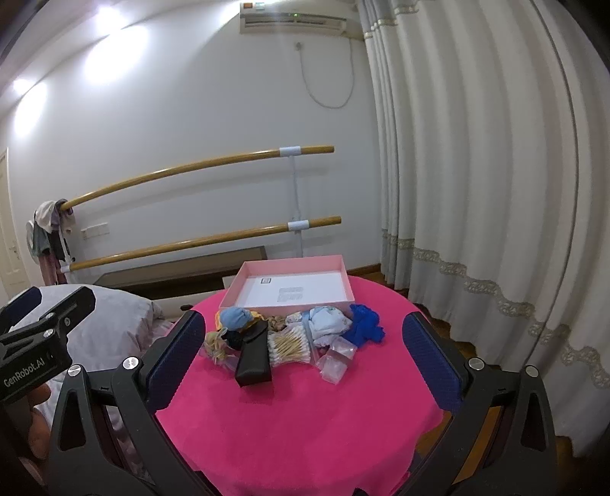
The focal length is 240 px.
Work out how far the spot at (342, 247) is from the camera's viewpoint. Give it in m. Approximately 1.92 m.
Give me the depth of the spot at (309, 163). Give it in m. Approximately 1.63 m.
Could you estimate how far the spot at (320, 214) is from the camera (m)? Approximately 1.79 m.
